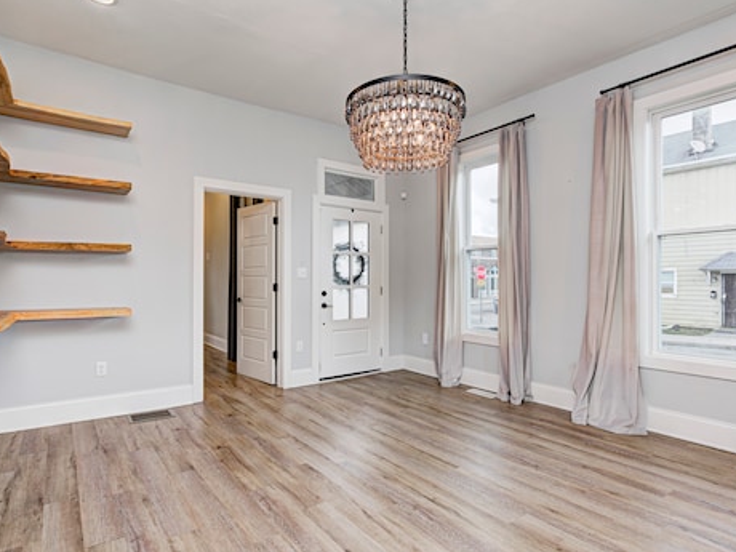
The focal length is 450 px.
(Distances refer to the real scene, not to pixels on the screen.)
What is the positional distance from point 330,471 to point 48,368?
2516mm

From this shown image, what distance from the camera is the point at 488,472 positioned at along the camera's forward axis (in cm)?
276

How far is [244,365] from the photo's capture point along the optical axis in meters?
5.52

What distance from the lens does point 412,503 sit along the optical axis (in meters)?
2.39

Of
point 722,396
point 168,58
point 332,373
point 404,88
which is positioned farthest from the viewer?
point 332,373

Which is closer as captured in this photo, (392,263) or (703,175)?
(703,175)

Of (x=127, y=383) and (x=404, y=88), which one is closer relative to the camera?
(x=404, y=88)

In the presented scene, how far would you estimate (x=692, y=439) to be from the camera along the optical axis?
3.23 metres

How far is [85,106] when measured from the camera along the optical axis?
380cm

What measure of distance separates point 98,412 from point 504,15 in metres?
4.44

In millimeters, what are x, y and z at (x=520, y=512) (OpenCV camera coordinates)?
(792, 1226, 2282)

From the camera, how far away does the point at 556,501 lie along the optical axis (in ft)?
7.85

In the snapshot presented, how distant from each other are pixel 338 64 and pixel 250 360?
345 cm

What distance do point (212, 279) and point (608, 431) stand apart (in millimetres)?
6240

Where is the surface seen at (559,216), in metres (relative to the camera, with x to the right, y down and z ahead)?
(1.78, -0.55, 4.12)

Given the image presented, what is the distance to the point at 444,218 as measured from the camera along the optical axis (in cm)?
509

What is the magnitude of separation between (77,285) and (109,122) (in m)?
1.36

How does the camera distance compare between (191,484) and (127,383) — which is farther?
(127,383)

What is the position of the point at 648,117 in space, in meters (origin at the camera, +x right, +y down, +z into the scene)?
(2.26, -1.27, 3.56)

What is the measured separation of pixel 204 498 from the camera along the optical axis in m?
2.44

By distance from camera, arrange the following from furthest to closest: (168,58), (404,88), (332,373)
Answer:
(332,373) > (168,58) > (404,88)

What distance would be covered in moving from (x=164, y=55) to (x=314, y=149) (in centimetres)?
180

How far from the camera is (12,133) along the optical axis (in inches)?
137
